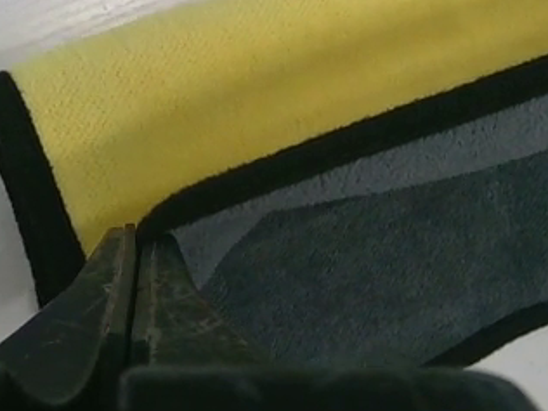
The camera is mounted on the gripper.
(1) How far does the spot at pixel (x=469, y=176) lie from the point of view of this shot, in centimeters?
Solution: It's about 26.0 cm away.
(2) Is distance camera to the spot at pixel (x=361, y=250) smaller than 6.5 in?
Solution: No.
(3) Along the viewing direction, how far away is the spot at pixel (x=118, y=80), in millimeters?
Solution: Maybe 188 mm.
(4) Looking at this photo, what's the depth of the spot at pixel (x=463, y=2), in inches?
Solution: The depth is 9.1 in.
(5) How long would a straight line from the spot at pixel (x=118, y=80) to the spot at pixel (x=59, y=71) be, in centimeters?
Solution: Roughly 1.7 cm.
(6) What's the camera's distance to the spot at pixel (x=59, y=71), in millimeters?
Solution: Roughly 185 mm from the viewpoint.
